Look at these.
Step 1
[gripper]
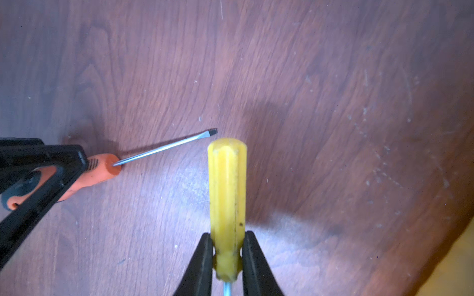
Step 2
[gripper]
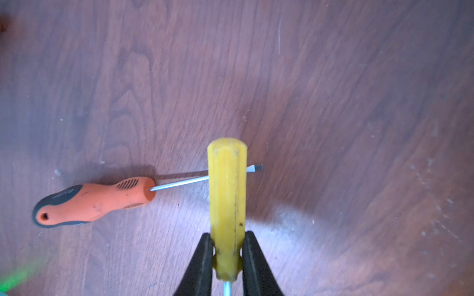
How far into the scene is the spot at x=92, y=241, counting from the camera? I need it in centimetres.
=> That's 13.2 centimetres.
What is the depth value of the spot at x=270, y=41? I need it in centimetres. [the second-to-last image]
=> Its depth is about 9.6 centimetres.
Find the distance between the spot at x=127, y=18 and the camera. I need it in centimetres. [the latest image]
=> Approximately 9.4 centimetres.
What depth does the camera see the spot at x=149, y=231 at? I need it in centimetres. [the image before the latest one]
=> Estimated at 12.7 centimetres.
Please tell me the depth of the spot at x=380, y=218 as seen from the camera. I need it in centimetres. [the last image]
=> 10.2 centimetres from the camera.
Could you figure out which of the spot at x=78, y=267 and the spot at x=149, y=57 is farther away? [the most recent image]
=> The spot at x=78, y=267, it's more distant.
